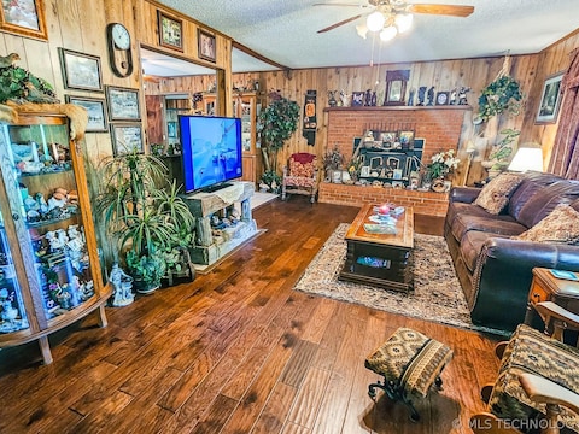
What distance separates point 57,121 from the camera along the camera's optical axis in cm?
160

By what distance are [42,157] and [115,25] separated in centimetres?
126

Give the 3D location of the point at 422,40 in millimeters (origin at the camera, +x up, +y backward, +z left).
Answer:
(2171, -3905, -1607)

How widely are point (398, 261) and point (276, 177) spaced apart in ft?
12.6

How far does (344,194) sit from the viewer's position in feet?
18.6

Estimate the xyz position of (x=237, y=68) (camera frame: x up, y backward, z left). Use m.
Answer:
(2.85, -5.73, 1.03)

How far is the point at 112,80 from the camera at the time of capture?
2.31m

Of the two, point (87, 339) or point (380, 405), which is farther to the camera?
point (87, 339)

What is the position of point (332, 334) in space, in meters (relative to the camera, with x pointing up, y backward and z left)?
(-0.80, -2.11, -0.28)

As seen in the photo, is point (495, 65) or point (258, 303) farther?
point (495, 65)

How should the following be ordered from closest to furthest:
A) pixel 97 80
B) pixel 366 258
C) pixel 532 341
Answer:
pixel 532 341 → pixel 97 80 → pixel 366 258

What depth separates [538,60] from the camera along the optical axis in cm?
475

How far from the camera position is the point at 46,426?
4.29 feet

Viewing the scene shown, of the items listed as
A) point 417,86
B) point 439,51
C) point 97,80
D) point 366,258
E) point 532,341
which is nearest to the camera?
point 532,341

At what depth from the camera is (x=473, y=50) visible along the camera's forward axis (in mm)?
4465

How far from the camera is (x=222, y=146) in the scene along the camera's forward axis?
133 inches

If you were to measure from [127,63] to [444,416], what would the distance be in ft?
10.5

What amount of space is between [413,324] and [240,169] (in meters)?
2.63

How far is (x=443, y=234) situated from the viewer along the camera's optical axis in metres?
4.23

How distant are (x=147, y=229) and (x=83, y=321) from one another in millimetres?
794

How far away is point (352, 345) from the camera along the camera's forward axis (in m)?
2.02

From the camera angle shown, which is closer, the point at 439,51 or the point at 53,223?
the point at 53,223

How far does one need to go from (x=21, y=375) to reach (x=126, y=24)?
103 inches
